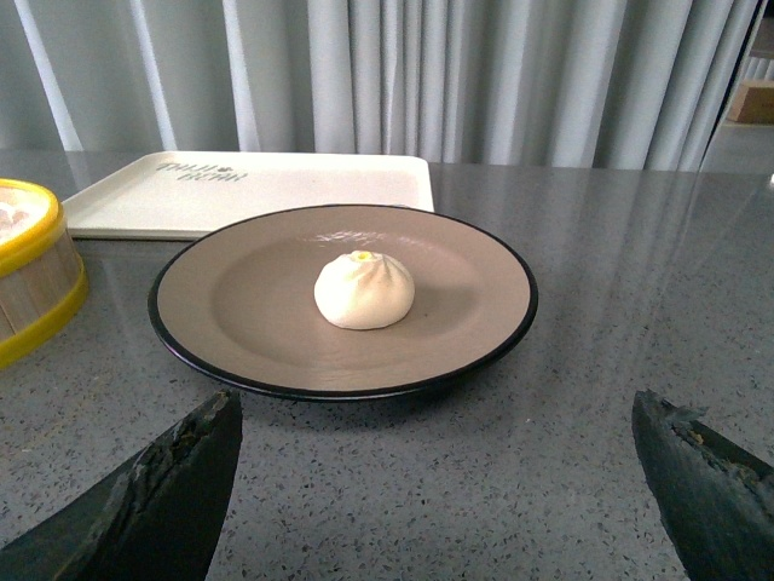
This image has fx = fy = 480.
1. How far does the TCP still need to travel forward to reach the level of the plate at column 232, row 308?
6.8 inches ahead.
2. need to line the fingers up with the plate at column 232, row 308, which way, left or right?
Pretty sure it's left.
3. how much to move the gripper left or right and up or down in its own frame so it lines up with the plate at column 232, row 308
The gripper should go 4.0 inches left and 3.2 inches down.
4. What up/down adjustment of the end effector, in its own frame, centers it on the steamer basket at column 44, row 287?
Move the gripper 3.1 inches down.
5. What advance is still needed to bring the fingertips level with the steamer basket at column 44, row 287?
Estimated 7.5 inches.
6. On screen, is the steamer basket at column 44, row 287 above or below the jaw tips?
In the image, the steamer basket at column 44, row 287 is above the jaw tips.
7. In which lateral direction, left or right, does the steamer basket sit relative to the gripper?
Left for the steamer basket.
